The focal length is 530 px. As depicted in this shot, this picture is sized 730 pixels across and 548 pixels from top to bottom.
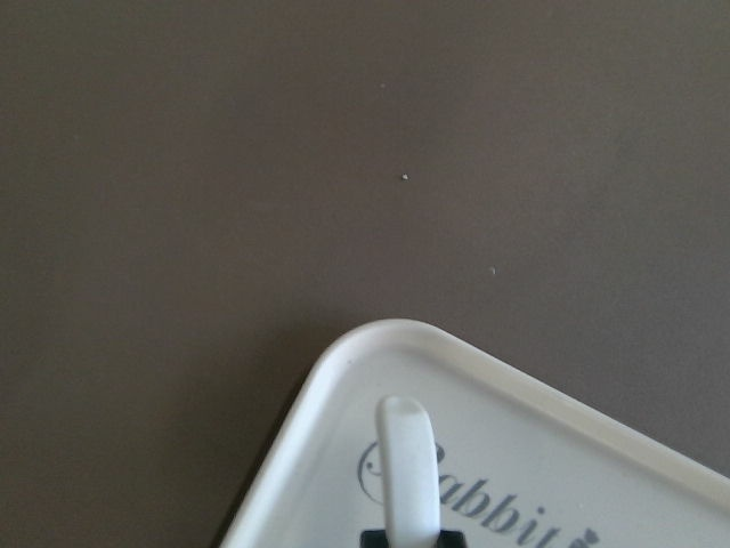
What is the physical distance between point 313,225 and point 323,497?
0.101 m

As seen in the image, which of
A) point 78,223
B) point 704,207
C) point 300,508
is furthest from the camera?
point 704,207

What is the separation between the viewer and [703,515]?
0.191 metres

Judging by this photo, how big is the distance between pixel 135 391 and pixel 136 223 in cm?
6.4

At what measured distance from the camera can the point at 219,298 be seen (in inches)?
7.91

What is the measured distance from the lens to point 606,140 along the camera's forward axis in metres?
0.229

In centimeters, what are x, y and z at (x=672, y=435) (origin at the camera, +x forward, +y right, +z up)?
(20.1, 11.7, -6.2)

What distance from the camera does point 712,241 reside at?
0.221m

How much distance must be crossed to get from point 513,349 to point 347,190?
0.091 m

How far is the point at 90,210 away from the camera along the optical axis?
0.206m

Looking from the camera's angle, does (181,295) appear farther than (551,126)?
No

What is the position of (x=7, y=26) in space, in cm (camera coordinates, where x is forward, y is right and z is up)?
(22.2, -15.2, 10.4)

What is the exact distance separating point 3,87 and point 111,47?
46mm

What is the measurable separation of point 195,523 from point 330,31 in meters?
0.204

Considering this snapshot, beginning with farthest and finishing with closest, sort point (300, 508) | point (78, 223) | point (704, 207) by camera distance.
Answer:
point (704, 207) > point (78, 223) > point (300, 508)

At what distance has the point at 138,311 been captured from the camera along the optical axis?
0.198 metres

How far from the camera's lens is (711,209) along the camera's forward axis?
0.225 meters

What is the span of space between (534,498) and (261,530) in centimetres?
9.6

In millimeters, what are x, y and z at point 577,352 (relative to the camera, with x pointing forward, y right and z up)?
(206, 82, -31)

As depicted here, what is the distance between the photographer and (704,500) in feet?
0.627

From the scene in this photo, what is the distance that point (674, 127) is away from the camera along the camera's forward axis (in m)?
0.233

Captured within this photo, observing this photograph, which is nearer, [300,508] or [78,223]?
[300,508]

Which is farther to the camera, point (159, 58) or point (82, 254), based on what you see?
point (159, 58)
